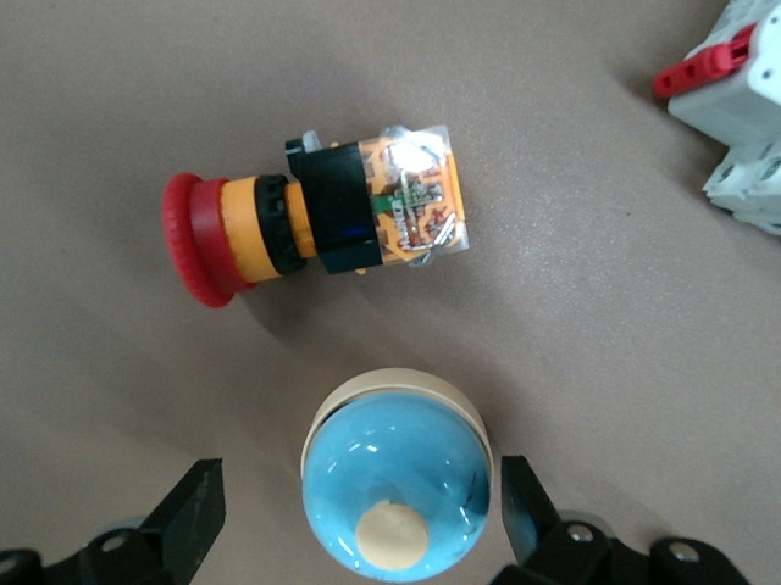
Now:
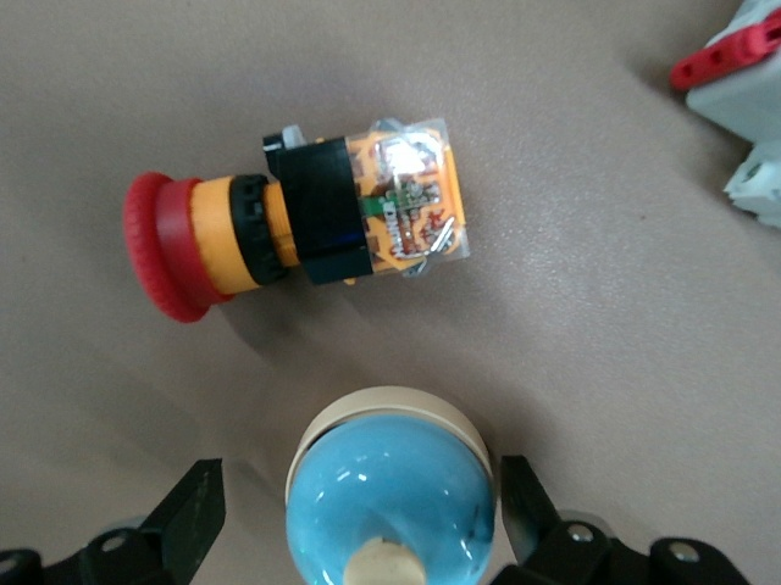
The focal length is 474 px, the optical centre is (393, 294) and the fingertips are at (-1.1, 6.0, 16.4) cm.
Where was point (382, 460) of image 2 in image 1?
[389, 433]
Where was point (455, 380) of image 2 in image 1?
[456, 363]
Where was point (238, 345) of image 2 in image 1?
[257, 329]
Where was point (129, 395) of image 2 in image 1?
[154, 375]
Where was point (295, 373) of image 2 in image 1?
[310, 355]
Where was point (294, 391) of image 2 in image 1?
[309, 372]
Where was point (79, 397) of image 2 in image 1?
[107, 377]
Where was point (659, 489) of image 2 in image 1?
[643, 463]
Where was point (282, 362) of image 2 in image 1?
[298, 345]
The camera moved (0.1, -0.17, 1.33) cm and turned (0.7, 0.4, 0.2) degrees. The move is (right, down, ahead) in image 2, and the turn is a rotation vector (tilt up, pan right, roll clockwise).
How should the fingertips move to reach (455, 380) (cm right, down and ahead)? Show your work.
Match in image 1: (456, 363)
Lens distortion: small, but there's too little parallax to triangulate reliably
Depth ≈ 14.4 cm
Right of the camera = (x - centre x) × depth / focal length = (455 - 393) × 14.4 / 474 = 1.9 cm
Down from the camera = (y - centre y) × depth / focal length = (380 - 294) × 14.4 / 474 = 2.6 cm
From the fingertips = (right, down, depth) - fingertips = (1.9, 2.6, 14.4) - (-1.1, 6.0, 16.4) = (3.0, -3.4, -2.0) cm
If I closed now, would that point be between the fingertips? no
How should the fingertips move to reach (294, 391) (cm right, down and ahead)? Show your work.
Match in image 1: (309, 372)
Lens distortion: small
With the camera's turn undone = (309, 372) rotated by (-0.7, -0.4, -0.2) degrees = (306, 378)
Parallax in y = 378 - 391 = -13 px
Pixels from centre = 378 - 294 = 84 px
Depth = (focal length × move down - pixels from centre × move ahead) / parallax = (474 × (-0.17) - 84 × 1.33) / (-13) = (-80.58 - 111.72) / (-13) = -192.3 / (-13) = 14.8 cm
Right of the camera = (x - centre x) × depth / focal length = (294 - 393) × 14.8 / 474 = -3.1 cm
Down from the camera = (y - centre y) × depth / focal length = (391 - 294) × 14.8 / 474 = 3.0 cm
From the fingertips = (right, down, depth) - fingertips = (-3.1, 3.0, 14.8) - (-1.1, 6.0, 16.4) = (-2.0, -3.0, -1.6) cm
If I closed now, would that point be between the fingertips? no
